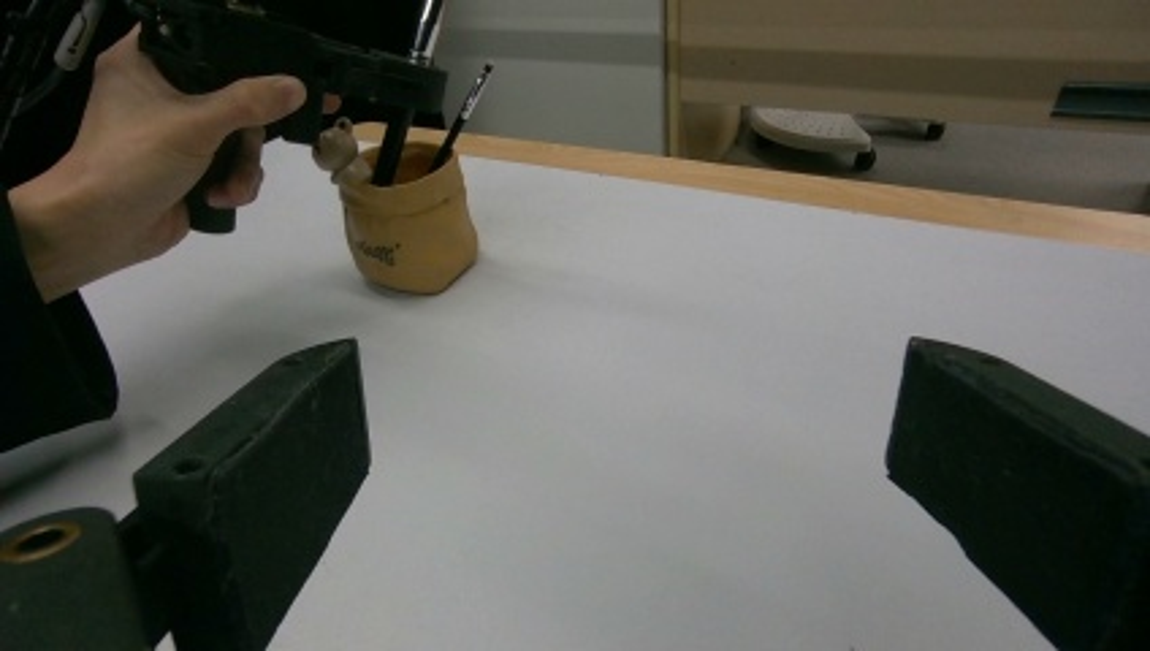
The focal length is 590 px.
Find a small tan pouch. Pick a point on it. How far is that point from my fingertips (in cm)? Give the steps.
Where the fingertips would meet: pixel (620, 358), depth: about 11.2 cm
Small tan pouch: pixel (413, 237), depth: about 35.4 cm
Forward = object depth - fingertip depth = 35.4 - 11.2 = 24.2 cm
Right of the fingertips: about -10.5 cm
Down from the fingertips: about -5.9 cm
Total distance = sqrt(forward^2 + right^2 + down^2) = sqrt(24.2^2 + (-10.5)^2 + (-5.9)^2) = 27.0 cm
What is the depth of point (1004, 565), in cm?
7.4
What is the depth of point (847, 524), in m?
0.225
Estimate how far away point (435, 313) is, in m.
0.366
